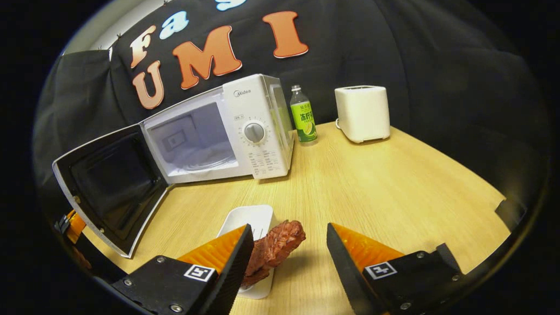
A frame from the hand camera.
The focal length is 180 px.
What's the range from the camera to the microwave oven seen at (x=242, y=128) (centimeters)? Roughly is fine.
34 cm

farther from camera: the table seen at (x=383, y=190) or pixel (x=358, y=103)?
pixel (x=358, y=103)

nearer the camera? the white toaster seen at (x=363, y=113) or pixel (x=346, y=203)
pixel (x=346, y=203)

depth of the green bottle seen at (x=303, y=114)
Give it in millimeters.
499 mm

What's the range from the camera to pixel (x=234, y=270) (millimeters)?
84 mm

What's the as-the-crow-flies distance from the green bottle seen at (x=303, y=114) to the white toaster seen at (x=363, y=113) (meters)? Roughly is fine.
0.18 m

